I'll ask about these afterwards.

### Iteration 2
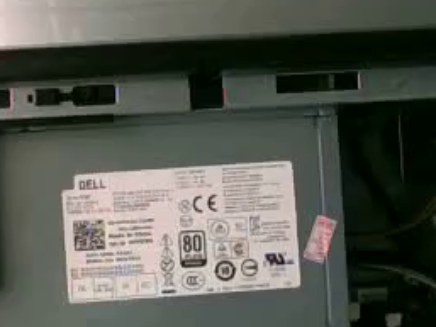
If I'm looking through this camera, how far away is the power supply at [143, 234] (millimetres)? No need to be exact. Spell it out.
two hundred twenty-two millimetres
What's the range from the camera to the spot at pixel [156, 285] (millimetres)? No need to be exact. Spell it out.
two hundred twenty-three millimetres
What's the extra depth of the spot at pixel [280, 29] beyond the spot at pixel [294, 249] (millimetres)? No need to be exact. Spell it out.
one hundred fifty-nine millimetres

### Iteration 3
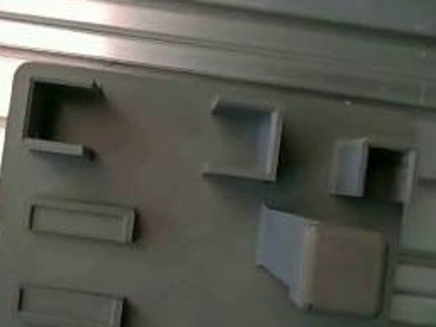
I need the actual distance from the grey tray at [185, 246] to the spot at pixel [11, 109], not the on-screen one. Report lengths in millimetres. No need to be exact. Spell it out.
one hundred twenty millimetres
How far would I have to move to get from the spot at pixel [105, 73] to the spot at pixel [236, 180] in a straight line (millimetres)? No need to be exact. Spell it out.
ninety-one millimetres

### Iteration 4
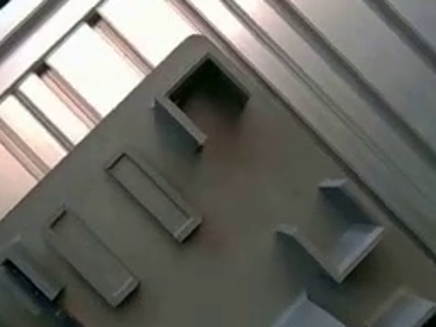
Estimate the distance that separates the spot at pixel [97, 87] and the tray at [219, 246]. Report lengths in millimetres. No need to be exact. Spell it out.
one hundred nine millimetres

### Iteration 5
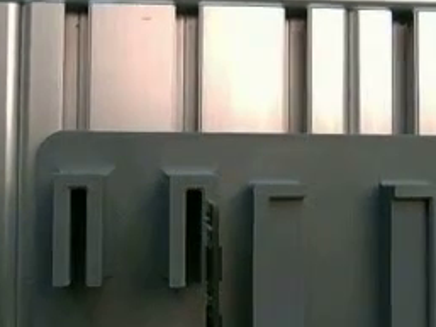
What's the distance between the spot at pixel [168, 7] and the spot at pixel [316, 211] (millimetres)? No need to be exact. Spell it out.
eighty-nine millimetres

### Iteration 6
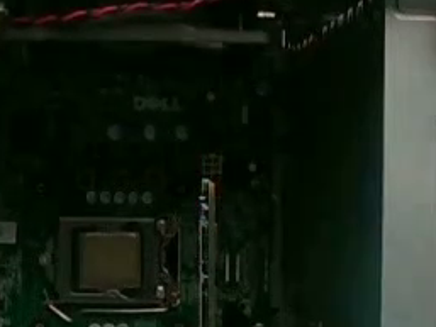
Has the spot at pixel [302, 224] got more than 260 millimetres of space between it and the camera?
yes

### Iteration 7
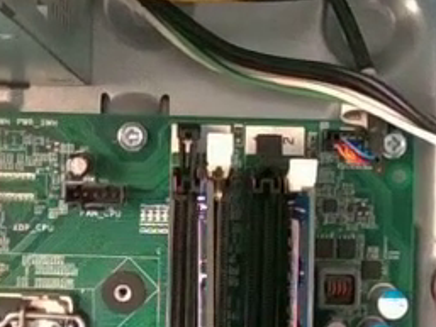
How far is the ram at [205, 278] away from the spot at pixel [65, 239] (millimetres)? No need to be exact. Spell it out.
forty-three millimetres
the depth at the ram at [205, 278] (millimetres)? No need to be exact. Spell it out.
one hundred sixty-eight millimetres
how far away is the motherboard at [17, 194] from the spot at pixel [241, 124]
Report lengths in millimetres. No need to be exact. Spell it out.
sixty-five millimetres
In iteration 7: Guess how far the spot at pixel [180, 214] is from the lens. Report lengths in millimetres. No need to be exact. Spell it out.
one hundred seventy-six millimetres
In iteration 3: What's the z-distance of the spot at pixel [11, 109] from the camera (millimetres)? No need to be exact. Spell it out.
three hundred fifty-six millimetres
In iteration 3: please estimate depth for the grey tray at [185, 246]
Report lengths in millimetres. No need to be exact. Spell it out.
three hundred sixty millimetres
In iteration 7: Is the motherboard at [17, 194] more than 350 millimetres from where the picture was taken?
no
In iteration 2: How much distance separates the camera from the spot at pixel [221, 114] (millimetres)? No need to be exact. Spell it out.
two hundred twenty-five millimetres
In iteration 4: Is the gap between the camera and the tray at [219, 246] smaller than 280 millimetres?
no
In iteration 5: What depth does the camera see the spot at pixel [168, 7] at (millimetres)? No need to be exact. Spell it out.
two hundred forty millimetres
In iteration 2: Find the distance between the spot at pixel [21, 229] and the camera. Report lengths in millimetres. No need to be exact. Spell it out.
two hundred eighteen millimetres
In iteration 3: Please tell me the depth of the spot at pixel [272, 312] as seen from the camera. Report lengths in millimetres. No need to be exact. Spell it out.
three hundred sixty-five millimetres
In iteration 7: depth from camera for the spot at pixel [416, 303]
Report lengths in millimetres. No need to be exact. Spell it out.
one hundred ninety-eight millimetres
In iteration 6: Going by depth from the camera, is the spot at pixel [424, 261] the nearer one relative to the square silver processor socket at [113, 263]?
yes
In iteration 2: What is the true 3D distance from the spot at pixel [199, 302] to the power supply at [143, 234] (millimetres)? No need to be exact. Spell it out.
twenty-nine millimetres
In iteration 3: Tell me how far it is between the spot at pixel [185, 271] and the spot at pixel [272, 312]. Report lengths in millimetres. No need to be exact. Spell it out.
fifty-one millimetres
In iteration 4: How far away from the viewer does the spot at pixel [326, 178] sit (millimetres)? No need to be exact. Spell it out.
three hundred sixty-nine millimetres
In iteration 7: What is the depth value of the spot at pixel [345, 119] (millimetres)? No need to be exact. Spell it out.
one hundred eighty-seven millimetres
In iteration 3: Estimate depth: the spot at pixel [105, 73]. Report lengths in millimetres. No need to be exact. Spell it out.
three hundred sixty millimetres
